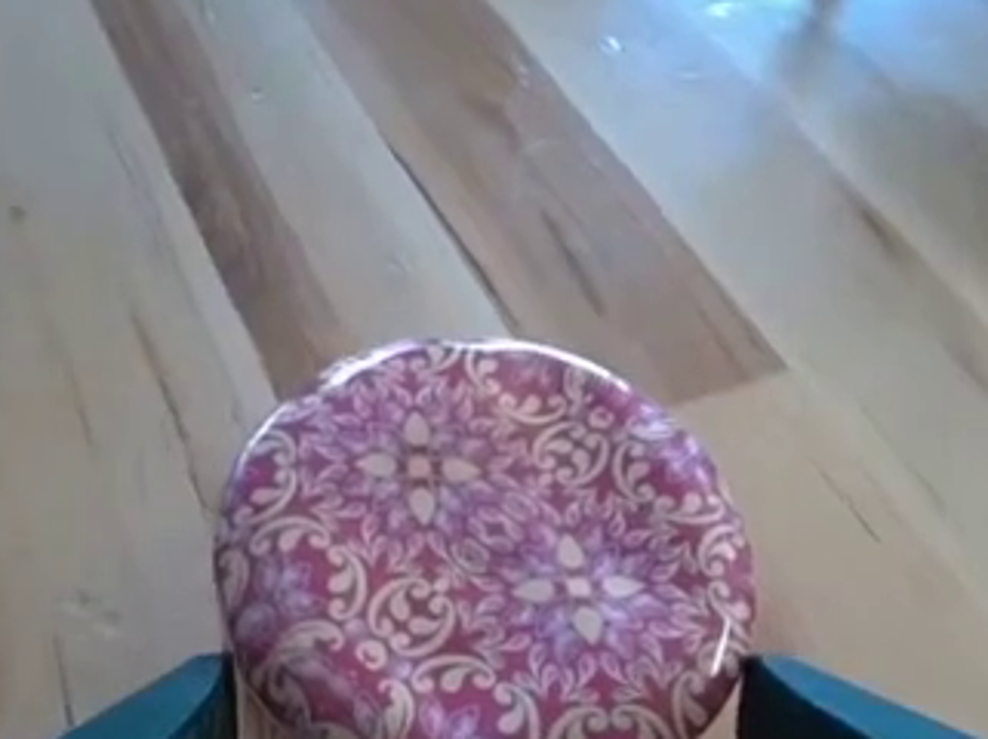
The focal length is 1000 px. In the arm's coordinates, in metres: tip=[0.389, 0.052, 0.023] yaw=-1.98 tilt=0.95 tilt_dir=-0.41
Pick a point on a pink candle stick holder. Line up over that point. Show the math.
Pink candle stick holder: pixel (484, 592)
Going straight down, the gripper lands at: (511, 692)
Offset right in the image ~ -0.003 m
Offset up in the image ~ 0.009 m
Image right, in the arm's axes = (cos(yaw), sin(yaw)) = (cos(-1.98), sin(-1.98)) = (-0.398, -0.917)
Image up, in the arm's axes = (-sin(yaw), cos(yaw)) = (0.917, -0.398)
Move = offset right * image right + offset up * image up = -0.003 * (-0.398, -0.917) + 0.009 * (0.917, -0.398) = (0.009, -0.001) m
New position = tip + move = (0.389, 0.052) + (0.009, -0.001) = (0.398, 0.051) m
Length of the move = sqrt(0.009**2 + (-0.001)**2) = 0.009 m
Already lined up (within 0.02 m)? 0.009 < 0.02, so yes
